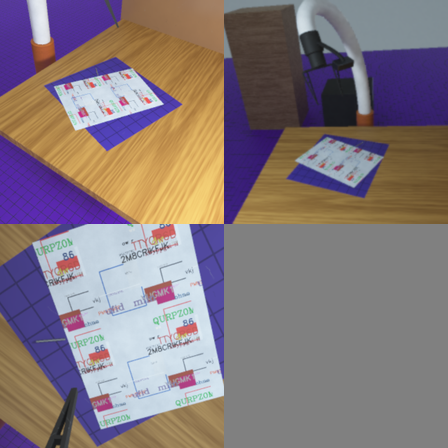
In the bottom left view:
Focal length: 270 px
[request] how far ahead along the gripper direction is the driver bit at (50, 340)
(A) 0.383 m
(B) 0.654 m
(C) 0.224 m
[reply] (C) 0.224 m
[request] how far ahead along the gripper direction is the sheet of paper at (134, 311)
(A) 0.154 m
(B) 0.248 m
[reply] (B) 0.248 m
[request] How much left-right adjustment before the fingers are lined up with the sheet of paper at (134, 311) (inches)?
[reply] Left: 0.7 in.
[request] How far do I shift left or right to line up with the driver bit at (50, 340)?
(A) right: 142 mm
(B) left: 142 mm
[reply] (B) left: 142 mm
